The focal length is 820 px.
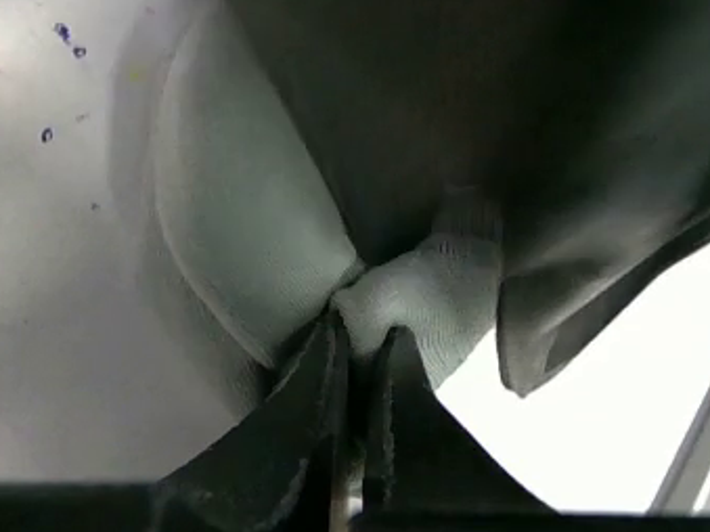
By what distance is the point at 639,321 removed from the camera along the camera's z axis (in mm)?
222

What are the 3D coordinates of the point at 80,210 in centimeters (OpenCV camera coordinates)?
(-4.4, -0.9, 13.4)

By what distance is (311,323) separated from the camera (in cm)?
14.0

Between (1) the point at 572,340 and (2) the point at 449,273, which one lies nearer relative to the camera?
(1) the point at 572,340

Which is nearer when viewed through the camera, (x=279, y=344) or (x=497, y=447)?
(x=279, y=344)

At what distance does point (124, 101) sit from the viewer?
139 millimetres

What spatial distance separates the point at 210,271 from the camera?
13.7 centimetres

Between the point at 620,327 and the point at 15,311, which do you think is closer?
the point at 15,311

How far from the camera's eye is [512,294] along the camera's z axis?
0.111 metres

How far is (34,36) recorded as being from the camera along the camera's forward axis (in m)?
0.131

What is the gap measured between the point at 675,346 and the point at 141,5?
172 millimetres

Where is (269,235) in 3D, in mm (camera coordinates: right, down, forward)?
(-14, -5, 136)

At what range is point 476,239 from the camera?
152mm

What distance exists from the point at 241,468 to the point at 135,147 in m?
0.073

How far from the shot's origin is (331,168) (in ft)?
0.410

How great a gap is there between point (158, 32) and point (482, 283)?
73 mm

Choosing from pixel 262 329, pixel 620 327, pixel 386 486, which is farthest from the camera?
pixel 620 327

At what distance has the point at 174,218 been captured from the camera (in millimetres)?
139

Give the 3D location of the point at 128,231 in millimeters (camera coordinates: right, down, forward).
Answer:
(-37, -6, 139)

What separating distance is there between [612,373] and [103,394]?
13.4 cm

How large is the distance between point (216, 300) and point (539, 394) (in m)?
0.092

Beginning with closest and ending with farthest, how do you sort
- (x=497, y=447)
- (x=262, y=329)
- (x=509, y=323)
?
(x=509, y=323)
(x=262, y=329)
(x=497, y=447)
